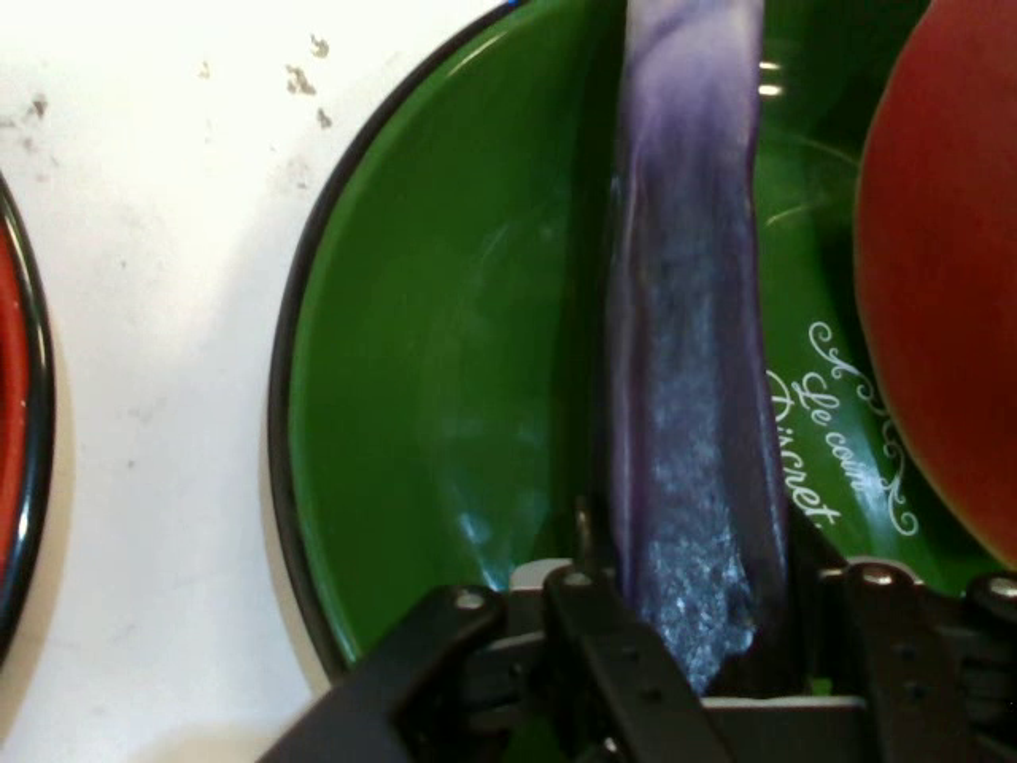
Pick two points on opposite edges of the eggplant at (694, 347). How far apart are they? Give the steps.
True size ≈ 2.7 cm
Edges: (607, 353), (761, 344)
Apparent size = √((761 − 607)² + (353 − 344)²) = 154 px
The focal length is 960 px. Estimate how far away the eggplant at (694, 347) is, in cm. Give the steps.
Distance = focal length × true size ÷ apparent size = 960 × 2.7 ÷ 154 = 16.8 cm
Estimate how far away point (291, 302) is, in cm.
19.1
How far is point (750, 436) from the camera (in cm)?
16.7
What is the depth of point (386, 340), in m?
0.21
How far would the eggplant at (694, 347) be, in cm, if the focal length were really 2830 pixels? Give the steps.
Distance = focal length × true size ÷ apparent size = 2830 × 2.7 ÷ 154 = 49.6 cm
